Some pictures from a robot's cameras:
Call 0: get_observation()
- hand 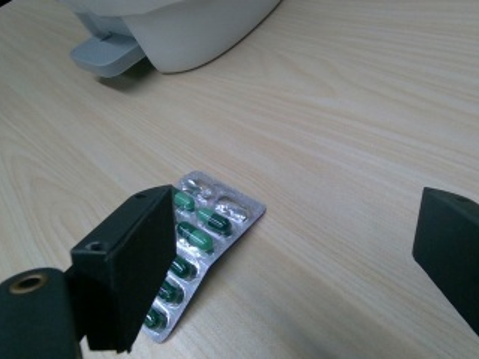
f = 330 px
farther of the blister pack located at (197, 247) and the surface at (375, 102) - The surface at (375, 102)
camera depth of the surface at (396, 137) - 17.0 cm
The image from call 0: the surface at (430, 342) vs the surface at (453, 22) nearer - The surface at (430, 342)
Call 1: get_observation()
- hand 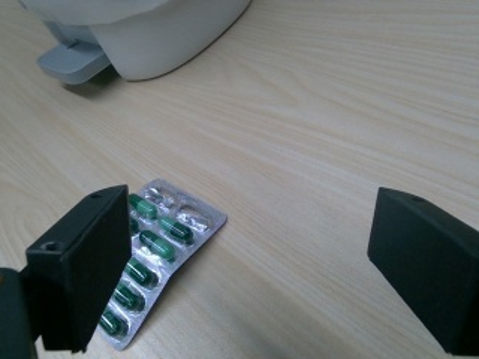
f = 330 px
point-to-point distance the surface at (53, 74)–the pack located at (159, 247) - 19.5 cm
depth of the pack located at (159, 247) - 15.2 cm
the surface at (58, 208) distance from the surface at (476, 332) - 20.9 cm
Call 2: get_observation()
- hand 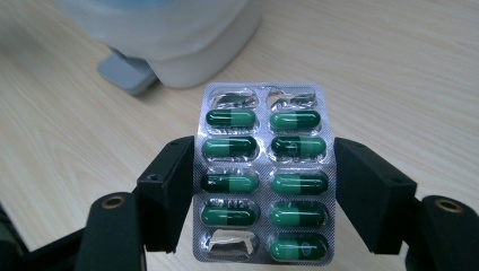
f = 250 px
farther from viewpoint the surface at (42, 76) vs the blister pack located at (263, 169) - The surface at (42, 76)
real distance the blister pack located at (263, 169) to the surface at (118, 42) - 19.2 cm
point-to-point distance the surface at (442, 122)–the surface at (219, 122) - 23.1 cm
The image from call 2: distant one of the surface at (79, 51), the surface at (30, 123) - The surface at (79, 51)
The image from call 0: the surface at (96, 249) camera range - 6.7 cm
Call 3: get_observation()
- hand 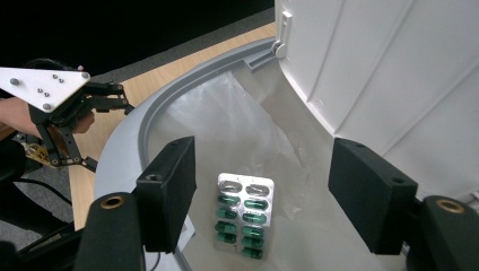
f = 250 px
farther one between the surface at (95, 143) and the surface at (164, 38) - The surface at (164, 38)
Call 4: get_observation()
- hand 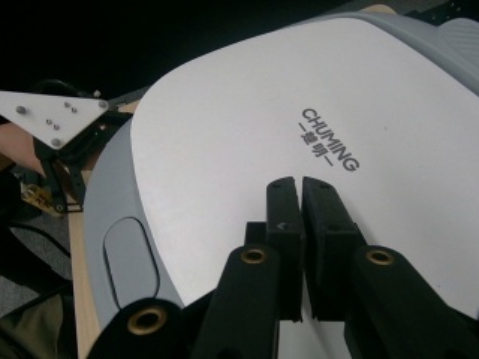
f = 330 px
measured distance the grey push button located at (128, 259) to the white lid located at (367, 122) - 11.9 cm
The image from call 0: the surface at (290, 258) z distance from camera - 15.0 cm
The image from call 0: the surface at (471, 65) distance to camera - 18.4 cm
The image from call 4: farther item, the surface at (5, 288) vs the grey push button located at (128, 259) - The surface at (5, 288)
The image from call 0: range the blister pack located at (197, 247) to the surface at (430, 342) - 10.2 cm
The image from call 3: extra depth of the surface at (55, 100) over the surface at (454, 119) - 17.5 cm
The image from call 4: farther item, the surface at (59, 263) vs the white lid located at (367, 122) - The surface at (59, 263)
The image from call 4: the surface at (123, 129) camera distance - 18.5 cm
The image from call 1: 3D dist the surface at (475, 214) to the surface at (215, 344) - 12.5 cm
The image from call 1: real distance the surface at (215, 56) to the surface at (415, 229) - 22.5 cm
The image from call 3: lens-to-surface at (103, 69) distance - 121.4 cm
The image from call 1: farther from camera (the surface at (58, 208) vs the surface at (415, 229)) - The surface at (58, 208)
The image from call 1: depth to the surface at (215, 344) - 13.5 cm
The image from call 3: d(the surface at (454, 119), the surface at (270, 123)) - 13.5 cm
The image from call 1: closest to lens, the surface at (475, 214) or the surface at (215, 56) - The surface at (475, 214)
